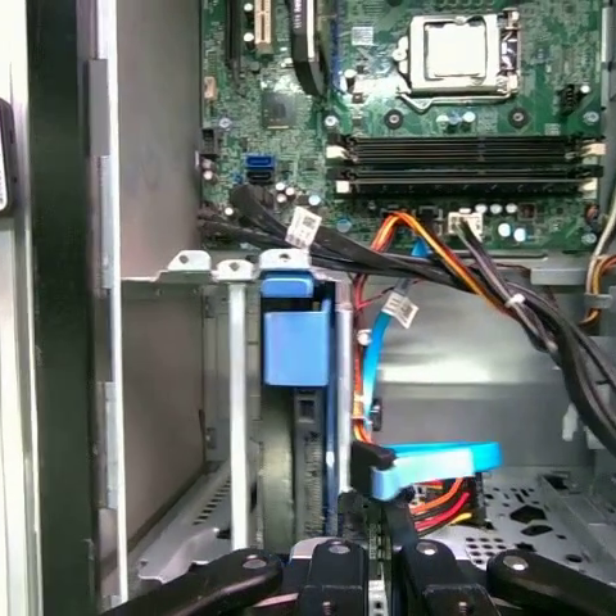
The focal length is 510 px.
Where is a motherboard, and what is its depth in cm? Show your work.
Location: (449, 112)
Edge pixels: (203, 125), (601, 125)
Apparent size = 601 - 203 = 398 px
Actual size ≈ 24.2 cm
Distance = focal length * actual size / apparent size = 510 * 24.2 / 398 = 31.0 cm
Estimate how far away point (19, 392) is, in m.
0.35
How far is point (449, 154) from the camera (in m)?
0.30
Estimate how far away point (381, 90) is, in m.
0.31
